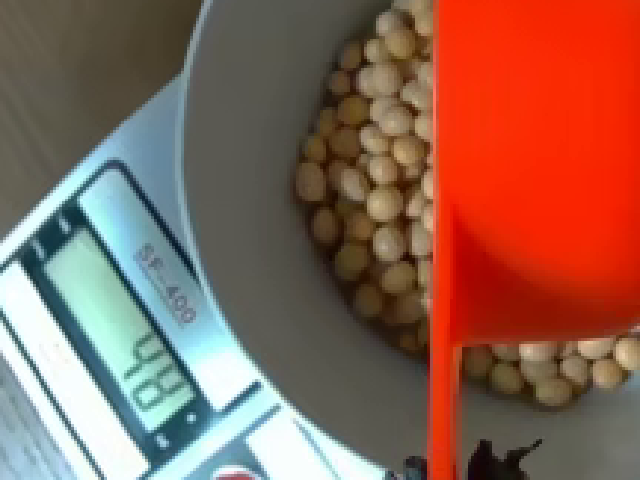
[INFO] depth at the soybeans @ (365, 170): 7.3 inches
[INFO] estimated depth of the orange scoop @ (573, 69): 3.6 inches
[INFO] point (416, 294) z distance from camera: 7.2 inches
